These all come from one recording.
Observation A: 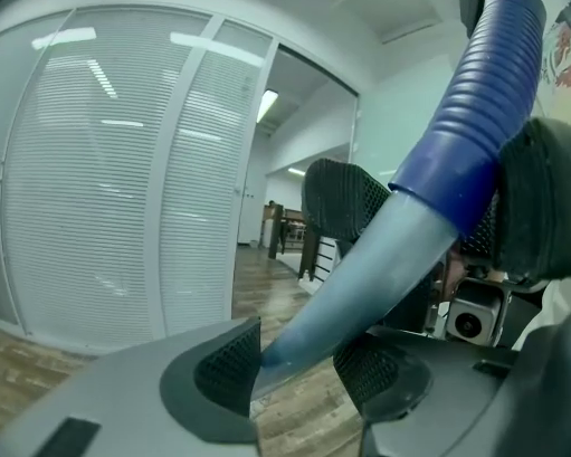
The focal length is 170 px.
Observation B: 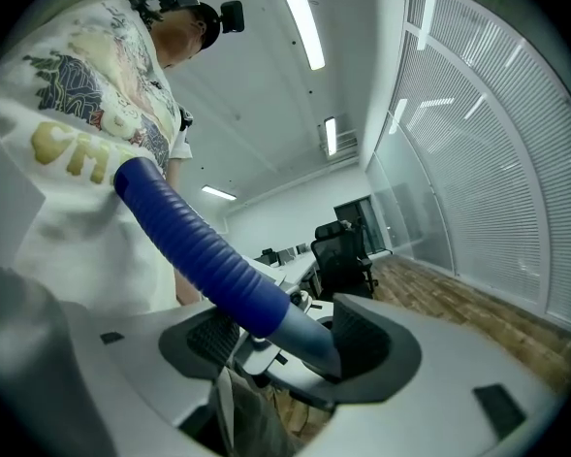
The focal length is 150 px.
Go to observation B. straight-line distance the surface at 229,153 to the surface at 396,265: 4.54 m.
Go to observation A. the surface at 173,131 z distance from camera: 0.78 m.
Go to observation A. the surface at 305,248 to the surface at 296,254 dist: 1.80 m.
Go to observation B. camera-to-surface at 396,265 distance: 2.66 m.
